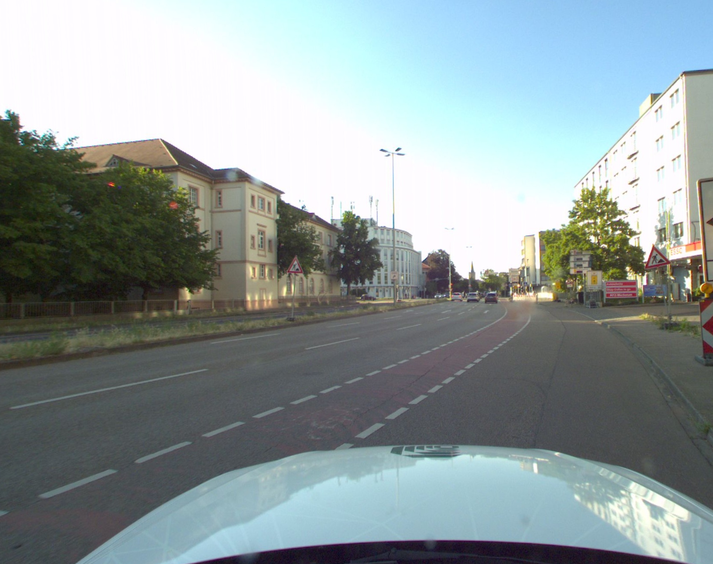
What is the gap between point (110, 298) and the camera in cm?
3478

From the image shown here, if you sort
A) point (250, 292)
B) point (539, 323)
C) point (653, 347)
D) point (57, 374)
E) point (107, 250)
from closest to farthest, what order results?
point (57, 374) → point (653, 347) → point (539, 323) → point (107, 250) → point (250, 292)

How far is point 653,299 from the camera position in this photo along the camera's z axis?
3040 centimetres

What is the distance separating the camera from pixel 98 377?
8.24m

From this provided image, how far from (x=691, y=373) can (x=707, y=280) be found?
87.4 inches

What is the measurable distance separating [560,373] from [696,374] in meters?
2.14

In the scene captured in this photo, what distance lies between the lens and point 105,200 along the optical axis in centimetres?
2698

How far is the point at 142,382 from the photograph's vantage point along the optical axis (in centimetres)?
763

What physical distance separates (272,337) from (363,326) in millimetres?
4867

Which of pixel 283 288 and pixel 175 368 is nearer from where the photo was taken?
pixel 175 368

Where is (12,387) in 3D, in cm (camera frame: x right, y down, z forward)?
(-533, 165, 749)

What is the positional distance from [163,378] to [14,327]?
1908cm

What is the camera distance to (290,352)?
10.8 meters

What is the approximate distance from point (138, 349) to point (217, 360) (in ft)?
10.1

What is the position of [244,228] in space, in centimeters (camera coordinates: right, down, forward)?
(-1036, -502, 4241)

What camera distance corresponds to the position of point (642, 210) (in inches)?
1527

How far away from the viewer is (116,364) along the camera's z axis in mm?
9598

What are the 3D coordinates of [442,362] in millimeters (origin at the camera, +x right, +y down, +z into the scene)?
(1889, 1698, 8757)

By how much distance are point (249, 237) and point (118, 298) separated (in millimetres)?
12292

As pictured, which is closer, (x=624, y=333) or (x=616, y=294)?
(x=624, y=333)

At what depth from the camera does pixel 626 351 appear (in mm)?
9563

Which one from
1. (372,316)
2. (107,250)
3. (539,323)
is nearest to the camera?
(539,323)

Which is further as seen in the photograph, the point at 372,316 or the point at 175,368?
the point at 372,316
